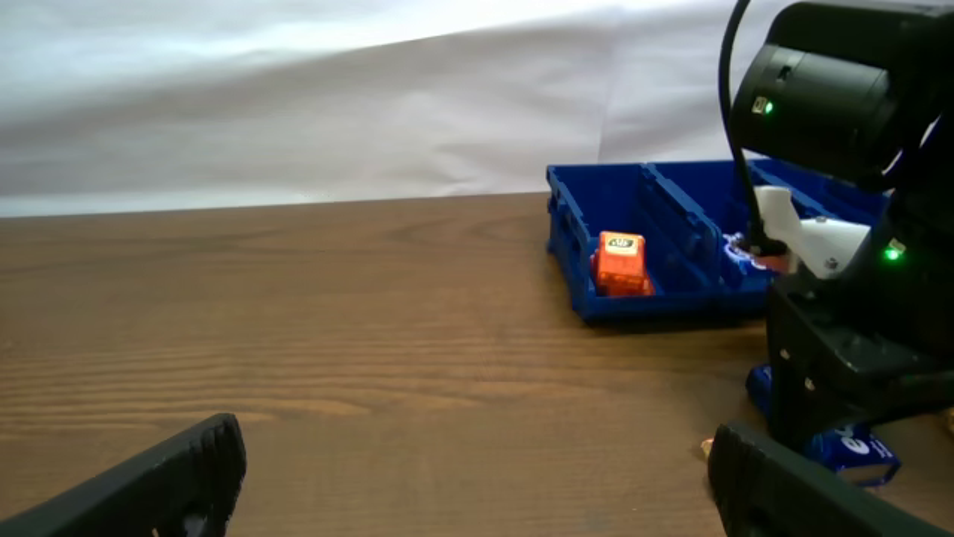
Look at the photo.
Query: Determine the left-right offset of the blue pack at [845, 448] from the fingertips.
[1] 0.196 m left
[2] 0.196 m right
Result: [2] 0.196 m right
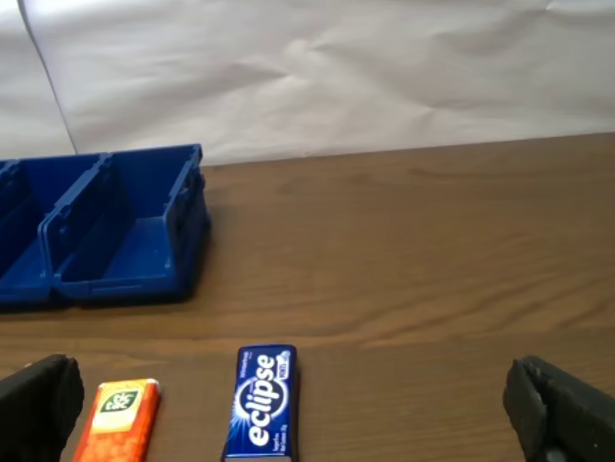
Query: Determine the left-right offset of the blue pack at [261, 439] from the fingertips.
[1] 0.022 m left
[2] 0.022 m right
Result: [1] 0.022 m left
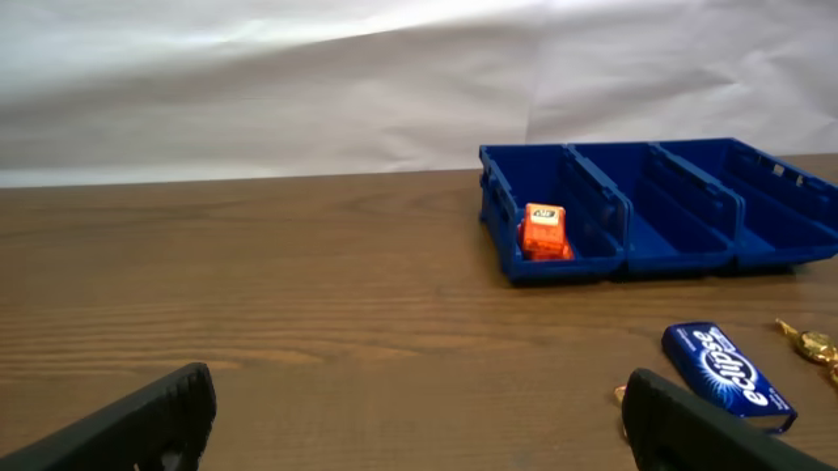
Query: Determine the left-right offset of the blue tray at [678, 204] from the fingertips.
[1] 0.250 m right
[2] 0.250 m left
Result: [1] 0.250 m right
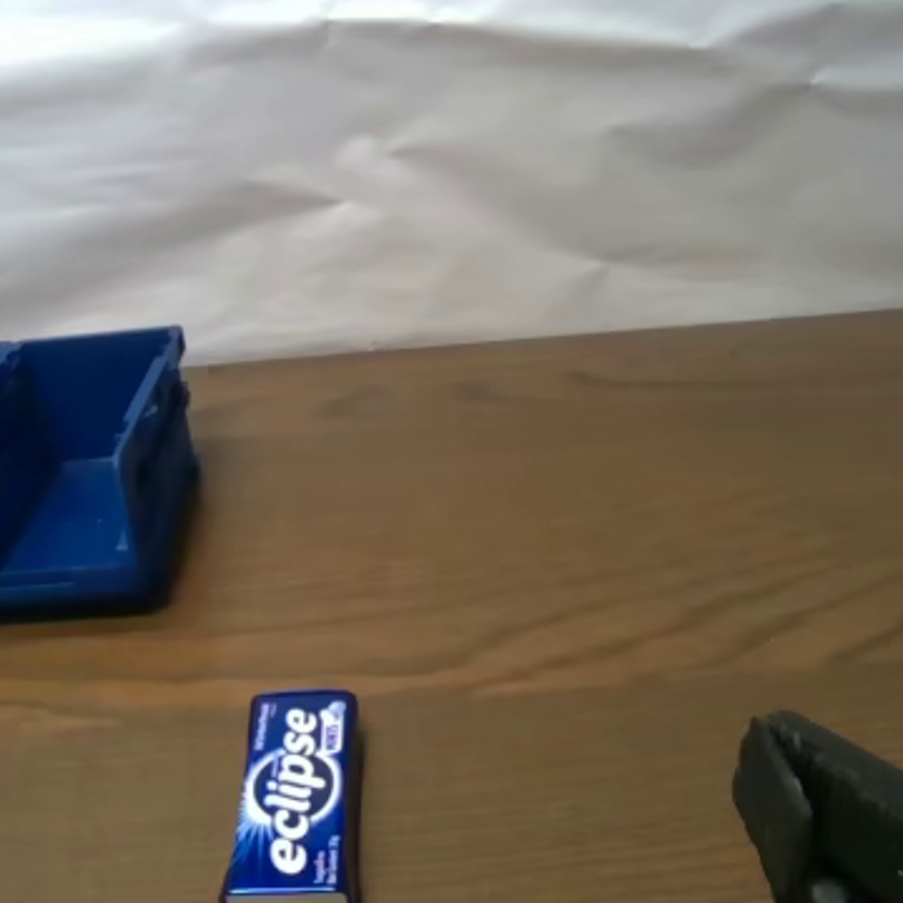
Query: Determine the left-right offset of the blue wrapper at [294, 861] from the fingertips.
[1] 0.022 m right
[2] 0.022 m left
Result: [2] 0.022 m left
